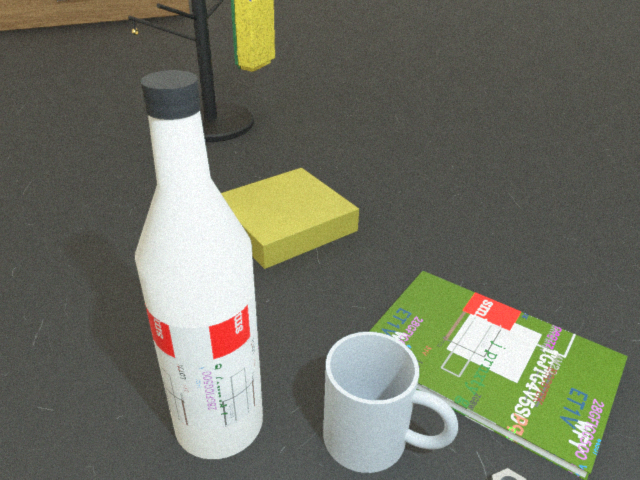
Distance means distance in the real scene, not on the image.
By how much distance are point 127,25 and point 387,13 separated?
0.770 metres

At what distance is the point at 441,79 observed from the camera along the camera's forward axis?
118.6 cm

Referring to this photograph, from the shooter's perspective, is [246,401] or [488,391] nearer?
[246,401]

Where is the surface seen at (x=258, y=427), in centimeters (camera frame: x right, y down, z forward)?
(-5.2, 15.9, 45.5)

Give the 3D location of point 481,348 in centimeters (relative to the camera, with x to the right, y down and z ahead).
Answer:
(15.8, 10.6, 52.7)

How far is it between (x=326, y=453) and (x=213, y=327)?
0.167 meters

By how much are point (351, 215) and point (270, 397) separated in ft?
0.899

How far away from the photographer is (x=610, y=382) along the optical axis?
1.627 ft

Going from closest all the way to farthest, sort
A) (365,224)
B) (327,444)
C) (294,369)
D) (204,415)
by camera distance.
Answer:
(204,415) < (327,444) < (294,369) < (365,224)

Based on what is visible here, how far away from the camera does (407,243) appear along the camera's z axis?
2.247 feet

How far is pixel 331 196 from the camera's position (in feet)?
2.317

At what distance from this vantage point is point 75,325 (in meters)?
0.556

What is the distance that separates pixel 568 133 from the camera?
0.968 meters

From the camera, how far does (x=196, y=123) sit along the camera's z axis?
11.83 inches

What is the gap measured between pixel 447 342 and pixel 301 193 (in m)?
0.285

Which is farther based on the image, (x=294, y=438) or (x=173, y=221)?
(x=294, y=438)

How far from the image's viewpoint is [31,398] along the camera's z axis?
1.581 ft

